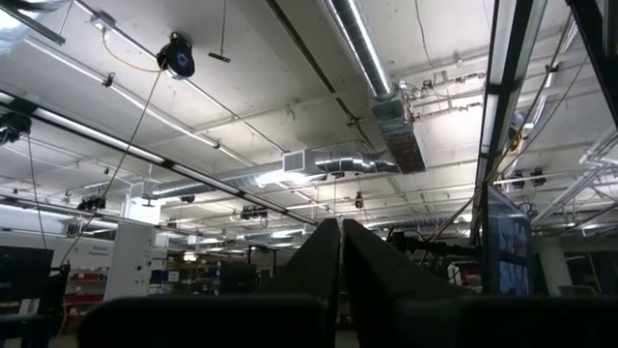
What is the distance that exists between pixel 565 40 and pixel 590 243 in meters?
3.38

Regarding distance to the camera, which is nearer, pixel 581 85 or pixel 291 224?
pixel 581 85

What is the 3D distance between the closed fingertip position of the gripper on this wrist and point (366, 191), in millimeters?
5065

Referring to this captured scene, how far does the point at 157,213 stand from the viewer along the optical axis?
507.2 centimetres

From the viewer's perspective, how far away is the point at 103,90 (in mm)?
2882

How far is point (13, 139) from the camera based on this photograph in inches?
127.66

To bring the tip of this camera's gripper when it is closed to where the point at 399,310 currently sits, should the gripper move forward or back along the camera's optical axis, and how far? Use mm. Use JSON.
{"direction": "back", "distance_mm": 55}

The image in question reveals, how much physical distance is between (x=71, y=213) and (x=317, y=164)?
423.3 cm

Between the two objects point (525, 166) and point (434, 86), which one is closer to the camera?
point (434, 86)

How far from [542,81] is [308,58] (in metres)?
1.94

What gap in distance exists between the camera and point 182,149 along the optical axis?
403.1 centimetres

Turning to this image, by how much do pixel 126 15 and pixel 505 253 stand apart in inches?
106.00

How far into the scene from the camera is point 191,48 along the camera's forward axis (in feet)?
8.30

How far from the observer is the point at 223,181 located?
3936 mm

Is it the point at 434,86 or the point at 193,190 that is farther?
the point at 193,190

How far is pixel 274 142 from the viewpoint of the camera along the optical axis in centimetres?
393.8

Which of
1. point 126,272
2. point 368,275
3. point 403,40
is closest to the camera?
point 368,275

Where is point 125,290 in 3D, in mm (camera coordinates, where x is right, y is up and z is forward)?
(-2877, -1756, 4767)

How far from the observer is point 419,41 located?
7.883 feet

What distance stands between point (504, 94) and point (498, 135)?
1.499ft

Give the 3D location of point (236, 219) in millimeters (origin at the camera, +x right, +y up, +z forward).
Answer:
(-1304, -749, 5394)

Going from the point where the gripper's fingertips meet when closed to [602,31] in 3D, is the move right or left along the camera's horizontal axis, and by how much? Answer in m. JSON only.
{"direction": "right", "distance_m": 0.640}

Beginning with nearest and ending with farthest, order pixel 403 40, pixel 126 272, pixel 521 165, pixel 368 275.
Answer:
pixel 368 275 → pixel 403 40 → pixel 521 165 → pixel 126 272

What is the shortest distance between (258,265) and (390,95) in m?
3.47

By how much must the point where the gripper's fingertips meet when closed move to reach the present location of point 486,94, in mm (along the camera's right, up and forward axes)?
(1086, 535, 1837)

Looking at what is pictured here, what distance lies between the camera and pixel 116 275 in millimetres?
4761

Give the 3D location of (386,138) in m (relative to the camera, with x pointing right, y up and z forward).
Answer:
(0.761, 0.383, 3.167)
